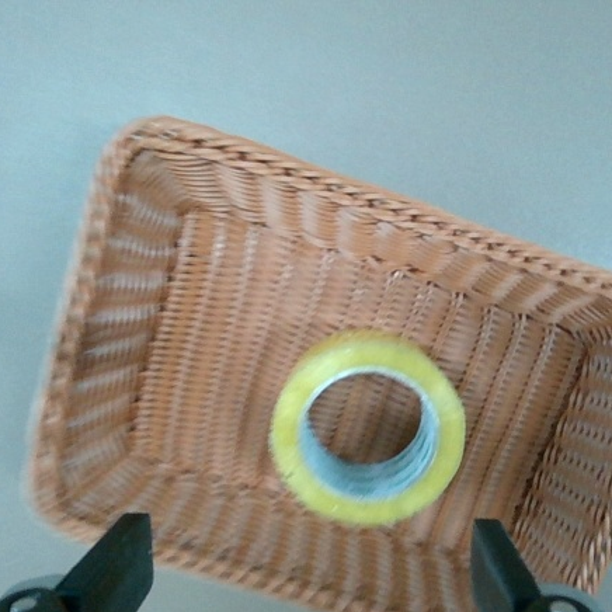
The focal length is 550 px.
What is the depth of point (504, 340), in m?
0.360
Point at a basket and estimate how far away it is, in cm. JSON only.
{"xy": [357, 191], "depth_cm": 28.8}
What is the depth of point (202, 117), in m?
0.334
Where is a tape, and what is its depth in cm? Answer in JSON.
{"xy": [369, 447], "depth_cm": 37.3}
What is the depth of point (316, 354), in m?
0.314
